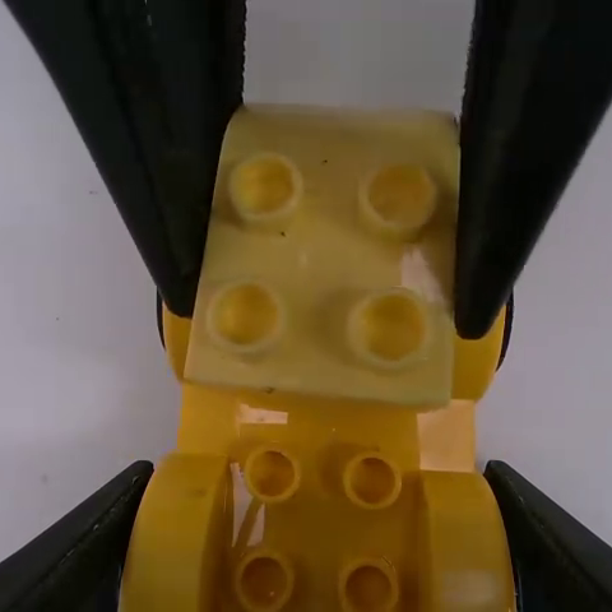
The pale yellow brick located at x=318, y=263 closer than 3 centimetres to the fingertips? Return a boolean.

false

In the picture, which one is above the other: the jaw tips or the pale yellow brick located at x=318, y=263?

the pale yellow brick located at x=318, y=263

